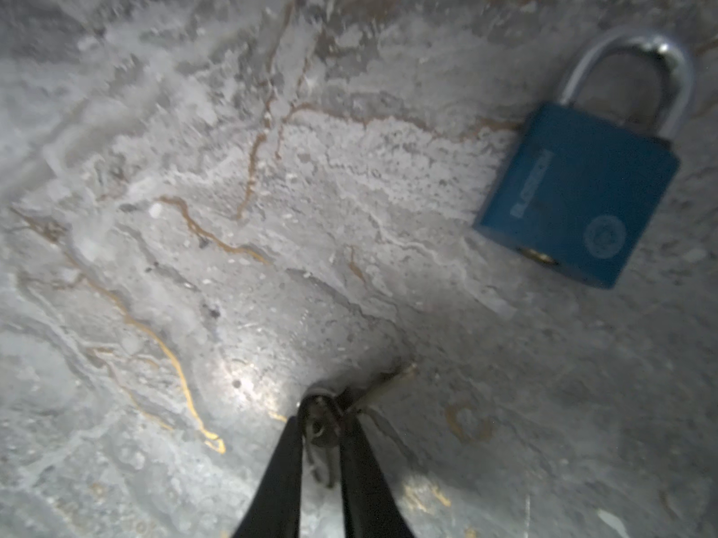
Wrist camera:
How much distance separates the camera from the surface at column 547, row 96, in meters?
Approximately 0.10 m.
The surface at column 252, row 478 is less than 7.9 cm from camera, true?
no
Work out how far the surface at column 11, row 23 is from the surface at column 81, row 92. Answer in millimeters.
Best guess: 40 mm.
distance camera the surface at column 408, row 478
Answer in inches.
4 in, roughly.
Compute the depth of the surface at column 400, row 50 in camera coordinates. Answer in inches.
4 in.
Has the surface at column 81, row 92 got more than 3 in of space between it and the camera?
yes
